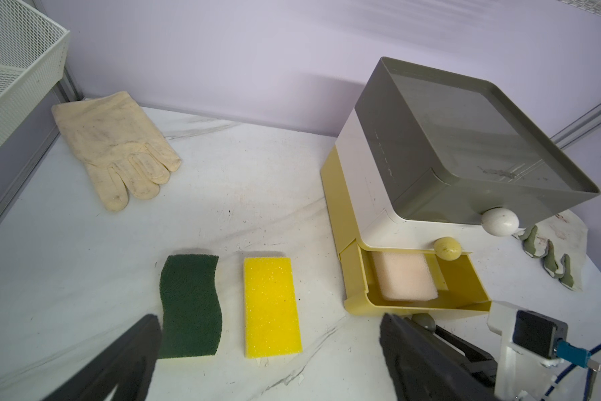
Q1. Measure how far the pink sponge at (404,276) is from the gripper's fingertips.
A1. ~0.285 m.

Q2. Measure how far the yellow sponge at (271,307) is from the gripper's fingertips.
A2. ~0.218 m.

